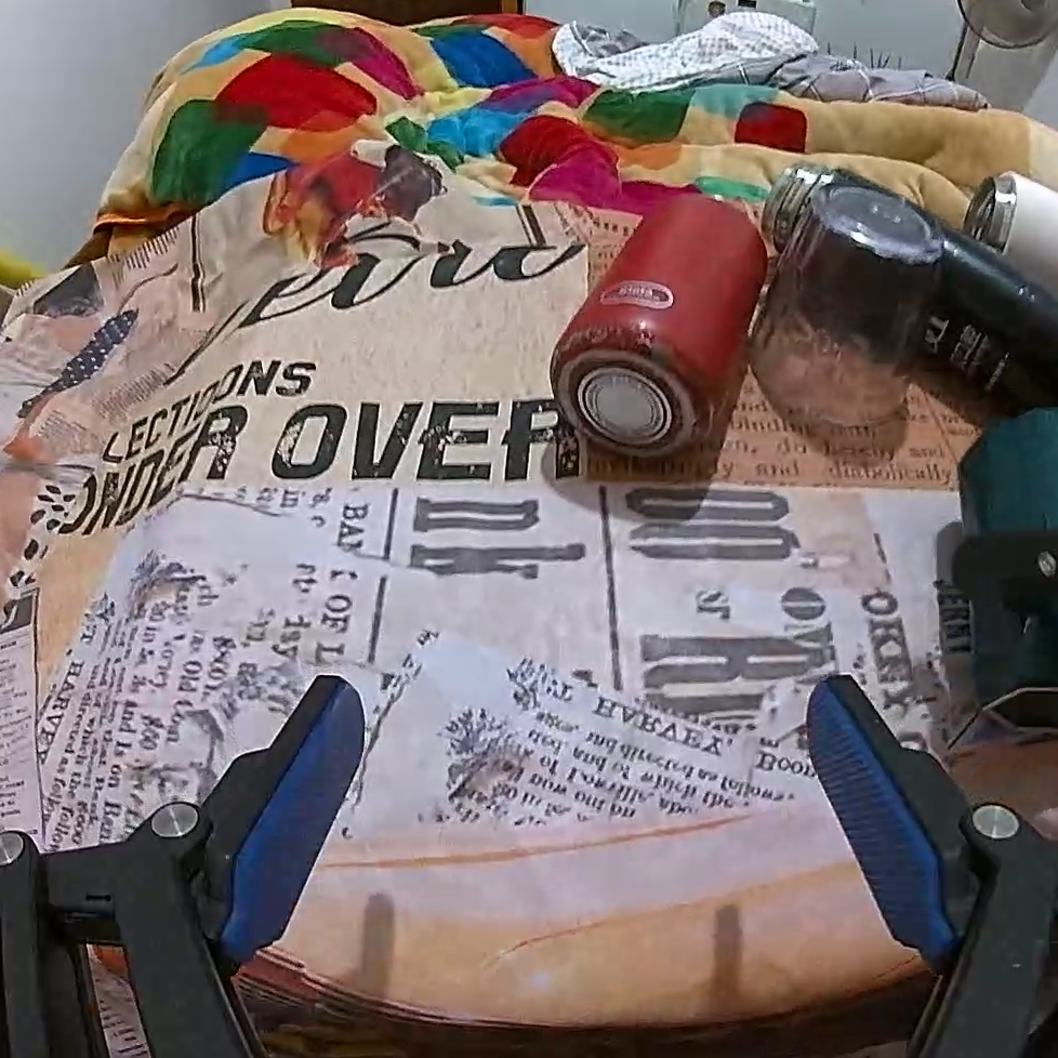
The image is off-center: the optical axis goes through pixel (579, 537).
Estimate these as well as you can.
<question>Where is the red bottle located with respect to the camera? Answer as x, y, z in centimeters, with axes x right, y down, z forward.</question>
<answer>[1.9, -4.6, 20.1]</answer>
